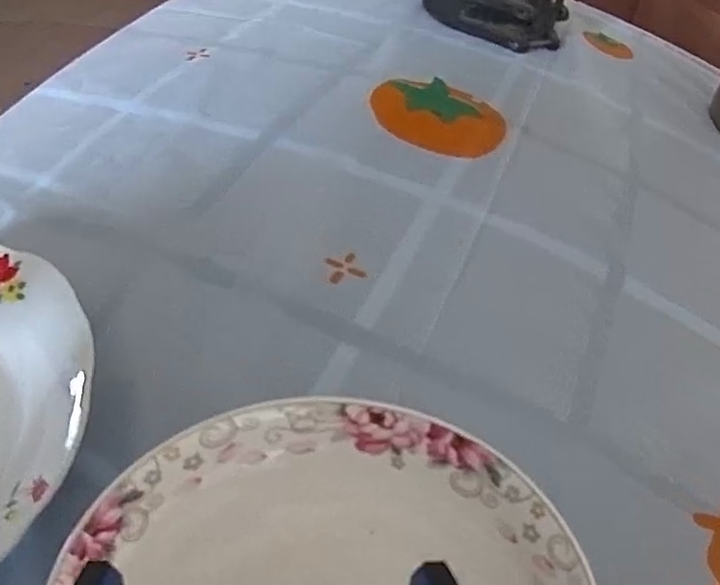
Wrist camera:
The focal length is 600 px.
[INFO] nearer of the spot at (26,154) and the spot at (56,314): The spot at (56,314)
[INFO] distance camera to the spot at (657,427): 9.7 inches
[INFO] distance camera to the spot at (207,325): 10.0 inches
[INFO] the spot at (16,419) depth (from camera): 8.3 inches
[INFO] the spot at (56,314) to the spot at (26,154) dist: 6.9 inches
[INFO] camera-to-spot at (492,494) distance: 7.3 inches
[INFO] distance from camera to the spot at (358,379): 9.6 inches
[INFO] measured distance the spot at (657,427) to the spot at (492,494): 4.4 inches
